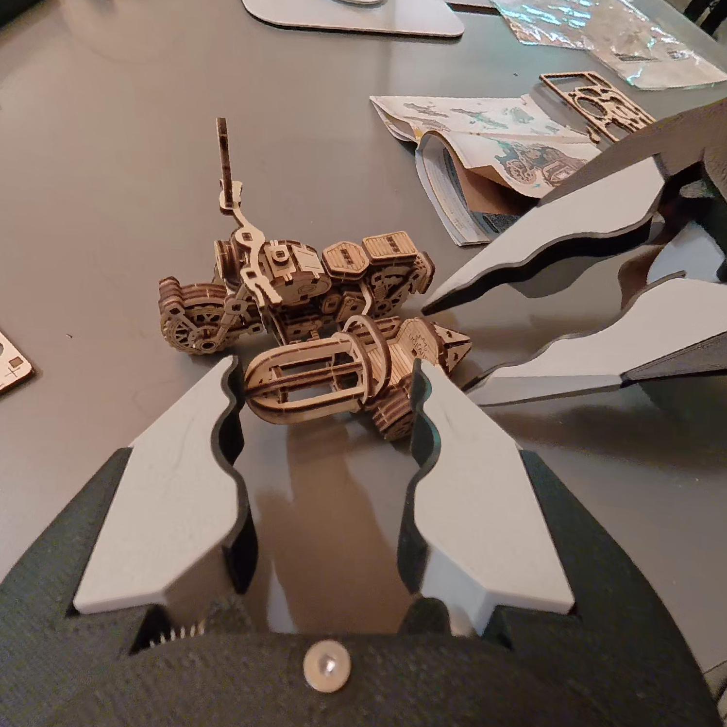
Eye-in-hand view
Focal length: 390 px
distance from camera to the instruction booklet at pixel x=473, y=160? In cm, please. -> Looks like 25.9 centimetres.
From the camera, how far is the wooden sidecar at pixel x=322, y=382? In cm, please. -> Its depth is about 14.6 centimetres.
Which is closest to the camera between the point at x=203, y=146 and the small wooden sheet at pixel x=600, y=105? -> The nearer one is the point at x=203, y=146.
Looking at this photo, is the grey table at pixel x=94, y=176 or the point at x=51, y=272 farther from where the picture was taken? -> The grey table at pixel x=94, y=176 is farther.
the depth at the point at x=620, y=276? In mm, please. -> I'd estimate 209 millimetres.
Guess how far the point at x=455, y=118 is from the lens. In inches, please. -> Roughly 13.3 inches from the viewpoint.
